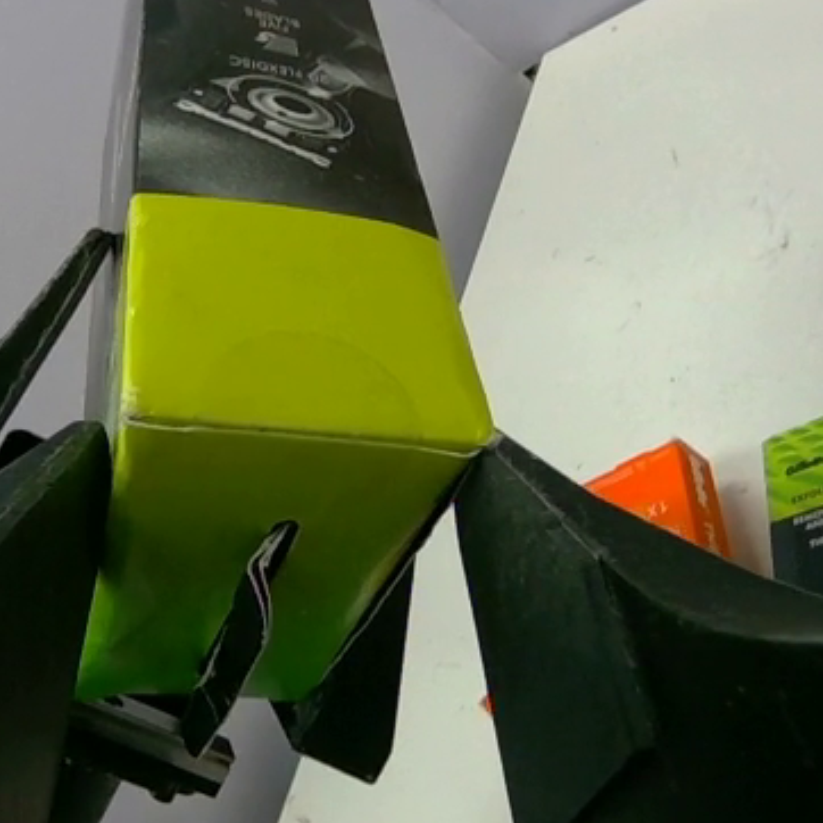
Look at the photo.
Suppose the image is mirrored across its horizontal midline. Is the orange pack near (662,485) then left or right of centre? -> Right.
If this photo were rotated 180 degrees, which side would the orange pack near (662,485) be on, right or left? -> Left.
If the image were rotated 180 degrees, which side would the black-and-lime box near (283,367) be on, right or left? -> Right.
